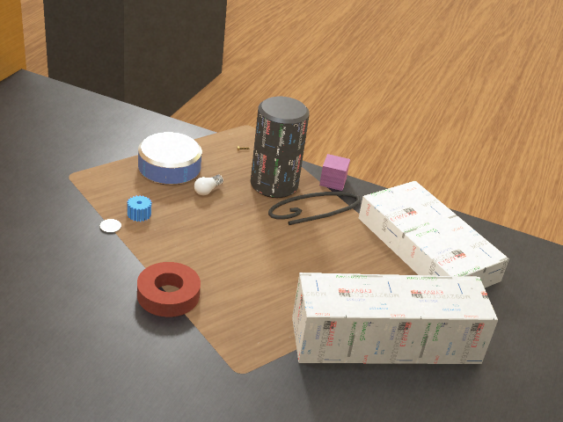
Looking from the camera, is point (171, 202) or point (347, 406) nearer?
point (347, 406)

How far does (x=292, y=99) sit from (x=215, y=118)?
5.912 feet

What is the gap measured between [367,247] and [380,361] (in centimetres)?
19.6

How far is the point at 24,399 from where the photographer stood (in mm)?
771

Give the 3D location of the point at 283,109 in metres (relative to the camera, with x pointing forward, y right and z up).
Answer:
(1.026, 0.003, 0.129)

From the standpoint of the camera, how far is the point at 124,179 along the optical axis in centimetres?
107.5

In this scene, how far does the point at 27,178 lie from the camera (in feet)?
3.455

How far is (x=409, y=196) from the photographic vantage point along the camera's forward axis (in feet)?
3.448

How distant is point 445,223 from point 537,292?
5.44 inches

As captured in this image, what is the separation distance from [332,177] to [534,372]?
377 millimetres

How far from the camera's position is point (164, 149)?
3.542 feet

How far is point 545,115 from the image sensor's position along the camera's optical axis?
10.224 ft

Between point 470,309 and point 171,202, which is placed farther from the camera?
point 171,202

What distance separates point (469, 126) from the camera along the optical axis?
9.784 ft

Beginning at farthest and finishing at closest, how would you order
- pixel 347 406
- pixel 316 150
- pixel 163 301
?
pixel 316 150 → pixel 163 301 → pixel 347 406

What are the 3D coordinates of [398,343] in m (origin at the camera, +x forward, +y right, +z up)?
(0.842, 0.121, -0.138)

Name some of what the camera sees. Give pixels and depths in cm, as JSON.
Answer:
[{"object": "coin", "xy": [110, 226], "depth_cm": 99.0}]

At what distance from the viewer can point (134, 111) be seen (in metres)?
1.219
